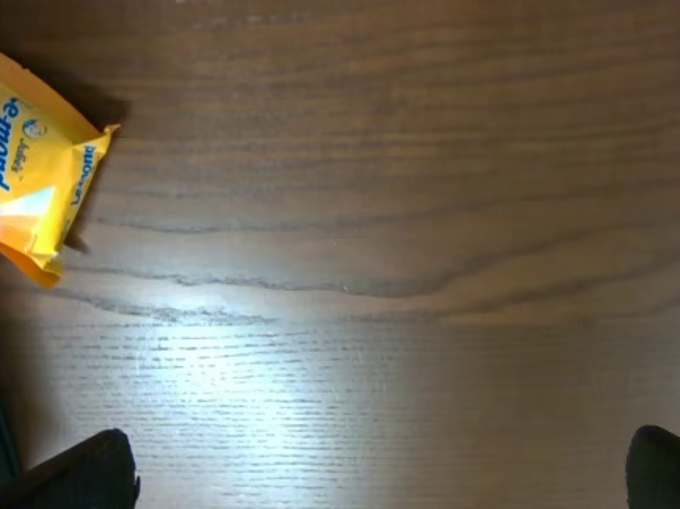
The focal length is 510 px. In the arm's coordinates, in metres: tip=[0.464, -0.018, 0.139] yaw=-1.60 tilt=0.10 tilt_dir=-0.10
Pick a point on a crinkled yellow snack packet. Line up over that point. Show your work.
Crinkled yellow snack packet: at (22, 151)
Going straight down, the gripper lands at: (372, 253)
Gap right in the picture ≈ -0.136 m
Gap up in the picture ≈ 0.047 m
Picture right, in the arm's axes = (cos(yaw), sin(yaw)) = (cos(-1.60), sin(-1.60)) = (-0.029, -1.000)
Picture up, in the arm's axes = (-sin(yaw), cos(yaw)) = (1.000, -0.029)
Move = gap right × picture right + gap up × picture up = -0.136 × (-0.029, -1.000) + 0.047 × (1.000, -0.029) = (0.051, 0.135) m
Goal = tip + move = (0.464, -0.018) + (0.051, 0.135) = (0.515, 0.117) m
Length of the move = √(0.051² + 0.135²) = 0.144 m
Lined up already (within 0.02 m)? 0.144 ≥ 0.02, so no
